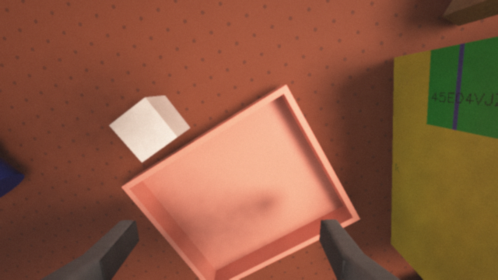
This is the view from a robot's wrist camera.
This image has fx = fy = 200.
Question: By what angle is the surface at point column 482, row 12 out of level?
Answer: 90°

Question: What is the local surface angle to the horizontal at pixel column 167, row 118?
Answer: 89°

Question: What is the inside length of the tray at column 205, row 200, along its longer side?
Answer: 101 mm

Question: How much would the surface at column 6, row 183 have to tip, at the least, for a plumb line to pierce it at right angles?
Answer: 90°

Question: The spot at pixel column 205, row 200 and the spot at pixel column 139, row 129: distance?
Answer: 61 mm

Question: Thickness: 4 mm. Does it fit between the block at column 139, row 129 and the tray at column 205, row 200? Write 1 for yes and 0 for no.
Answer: 1

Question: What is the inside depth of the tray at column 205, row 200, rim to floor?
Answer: 13 mm

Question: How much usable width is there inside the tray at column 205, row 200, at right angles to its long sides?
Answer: 85 mm

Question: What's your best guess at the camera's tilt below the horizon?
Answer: 75°

